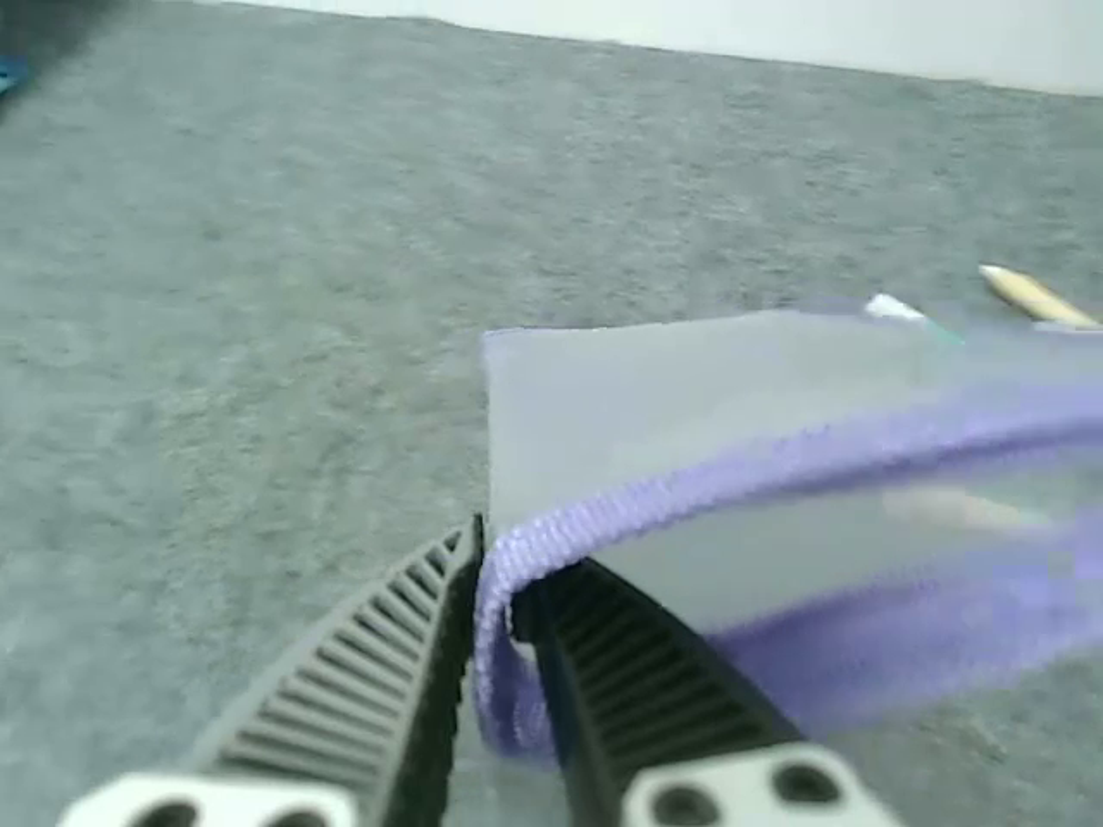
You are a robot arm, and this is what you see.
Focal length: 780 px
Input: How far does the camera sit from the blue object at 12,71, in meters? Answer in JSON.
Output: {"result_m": 0.394}
